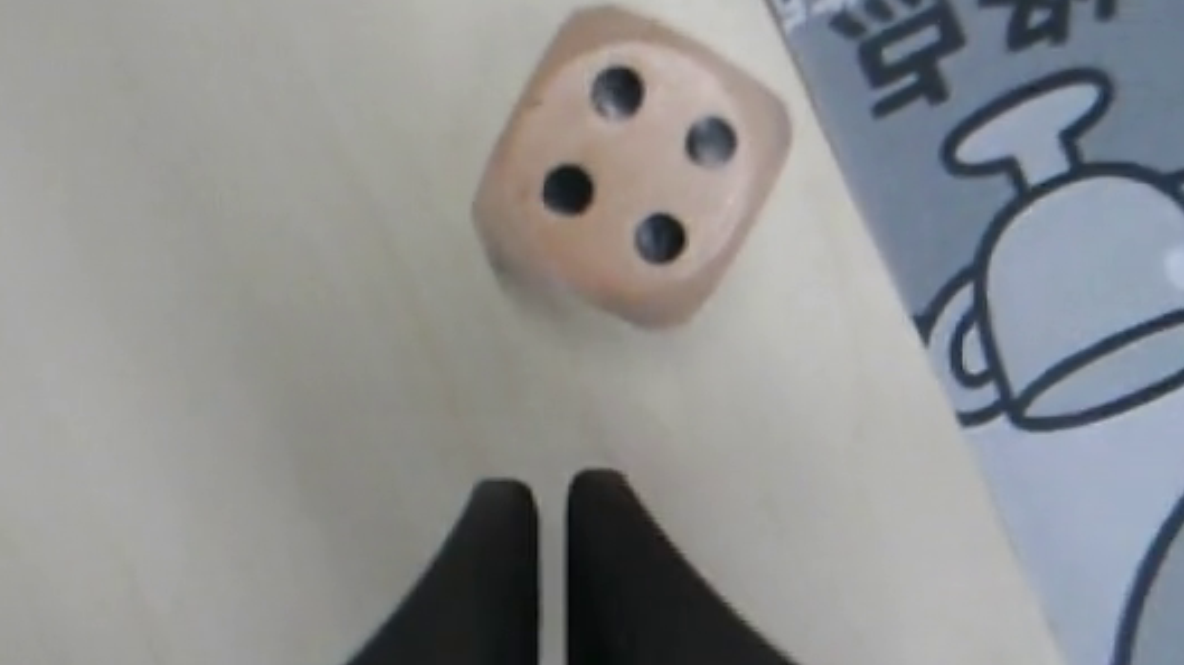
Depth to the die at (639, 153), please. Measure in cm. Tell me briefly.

In camera coordinates, the die at (639, 153) has a depth of 11.9 cm.

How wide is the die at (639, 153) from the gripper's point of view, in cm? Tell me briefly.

Measured across, the die at (639, 153) comes to 2.9 cm.

